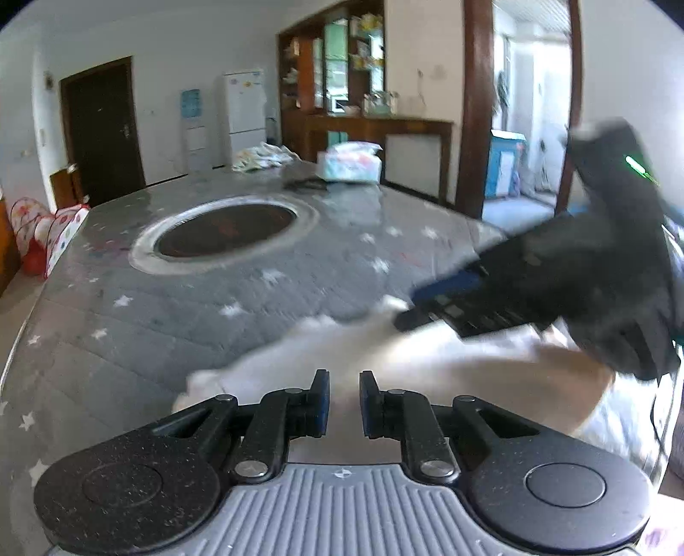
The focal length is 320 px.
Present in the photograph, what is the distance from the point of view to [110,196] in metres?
3.26

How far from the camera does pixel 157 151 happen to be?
3334 millimetres

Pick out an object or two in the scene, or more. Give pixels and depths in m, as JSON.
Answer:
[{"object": "grey star-patterned table", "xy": [170, 308], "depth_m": 0.287}, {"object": "cream garment", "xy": [324, 347], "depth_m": 0.201}]

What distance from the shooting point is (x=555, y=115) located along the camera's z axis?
275.4 centimetres

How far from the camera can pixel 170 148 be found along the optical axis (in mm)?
3403

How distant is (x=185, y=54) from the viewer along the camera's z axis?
109.61 inches

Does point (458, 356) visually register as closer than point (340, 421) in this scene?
No

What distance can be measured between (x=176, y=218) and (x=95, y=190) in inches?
163.30

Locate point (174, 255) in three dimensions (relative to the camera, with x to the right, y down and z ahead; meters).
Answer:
(-0.238, -0.062, 0.396)

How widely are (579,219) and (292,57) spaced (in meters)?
4.59

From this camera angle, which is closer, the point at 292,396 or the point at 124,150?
the point at 292,396

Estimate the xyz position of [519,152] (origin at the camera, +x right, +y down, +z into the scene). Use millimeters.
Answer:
(1833, -1541, 2697)

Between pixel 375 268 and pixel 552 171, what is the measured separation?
412.4 centimetres

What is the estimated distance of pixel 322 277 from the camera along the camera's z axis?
33.0 cm

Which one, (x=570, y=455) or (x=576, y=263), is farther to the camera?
(x=576, y=263)

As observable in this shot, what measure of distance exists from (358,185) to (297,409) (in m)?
0.61

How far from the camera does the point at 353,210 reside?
0.50 meters

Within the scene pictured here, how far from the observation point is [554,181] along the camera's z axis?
10.375 feet
